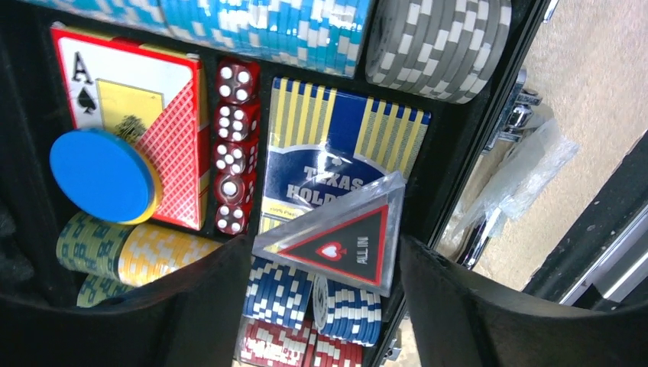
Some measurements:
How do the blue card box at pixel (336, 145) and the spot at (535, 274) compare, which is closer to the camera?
the blue card box at pixel (336, 145)

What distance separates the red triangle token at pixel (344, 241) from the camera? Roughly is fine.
14 cm

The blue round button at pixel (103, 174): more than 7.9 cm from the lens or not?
yes

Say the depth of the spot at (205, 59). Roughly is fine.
14 cm

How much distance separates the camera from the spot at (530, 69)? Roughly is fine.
14 cm

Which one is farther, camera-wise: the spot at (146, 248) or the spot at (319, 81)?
the spot at (146, 248)

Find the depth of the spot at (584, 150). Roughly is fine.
16 cm

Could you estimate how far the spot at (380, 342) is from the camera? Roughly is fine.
19 cm

